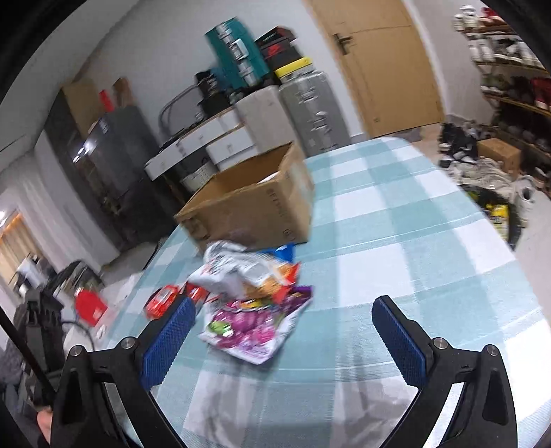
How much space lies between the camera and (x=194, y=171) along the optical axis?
207.6 centimetres

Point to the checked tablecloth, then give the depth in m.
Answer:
[397, 219], 0.285 m

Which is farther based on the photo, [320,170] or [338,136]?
[338,136]

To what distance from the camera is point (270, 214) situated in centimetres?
31.6

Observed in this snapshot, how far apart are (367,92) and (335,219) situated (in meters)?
2.259

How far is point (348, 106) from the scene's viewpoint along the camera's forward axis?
1958 mm

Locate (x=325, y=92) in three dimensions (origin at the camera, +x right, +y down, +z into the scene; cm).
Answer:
(36.8, -100.9, 139.9)

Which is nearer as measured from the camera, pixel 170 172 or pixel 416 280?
pixel 416 280

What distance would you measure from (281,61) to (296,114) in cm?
51.1

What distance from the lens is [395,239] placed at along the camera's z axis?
0.851 ft

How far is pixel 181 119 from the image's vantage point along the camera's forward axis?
80.32 inches

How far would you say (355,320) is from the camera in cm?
20.3

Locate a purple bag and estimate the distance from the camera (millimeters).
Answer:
(252, 328), 198 millimeters

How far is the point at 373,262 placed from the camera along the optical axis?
0.249 metres

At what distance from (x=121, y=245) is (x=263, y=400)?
346.3cm

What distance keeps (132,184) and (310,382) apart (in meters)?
2.556

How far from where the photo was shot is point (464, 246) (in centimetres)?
19.1

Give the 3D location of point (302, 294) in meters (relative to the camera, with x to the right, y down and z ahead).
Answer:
(0.031, 0.080, 0.236)

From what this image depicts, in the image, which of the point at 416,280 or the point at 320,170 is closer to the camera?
the point at 416,280
